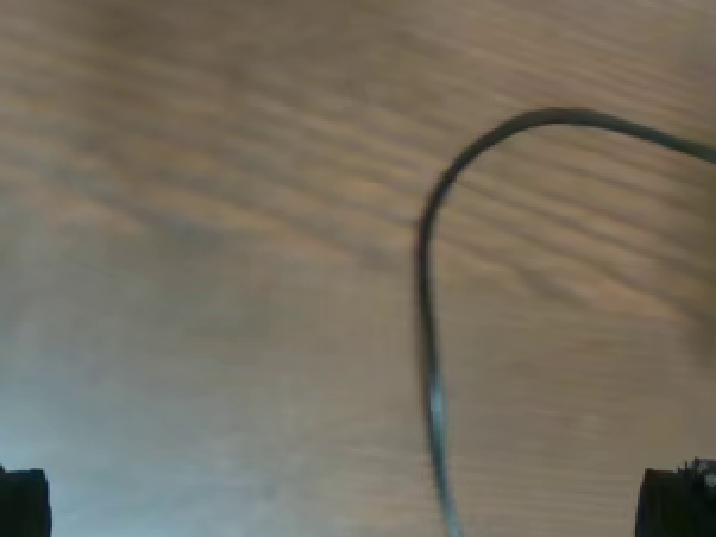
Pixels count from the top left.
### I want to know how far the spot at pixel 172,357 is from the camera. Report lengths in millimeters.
309 mm

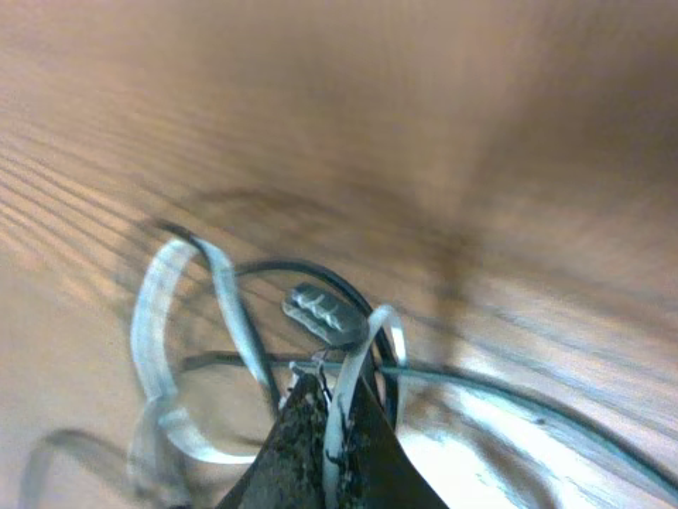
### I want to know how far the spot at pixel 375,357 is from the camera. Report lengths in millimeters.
184 mm

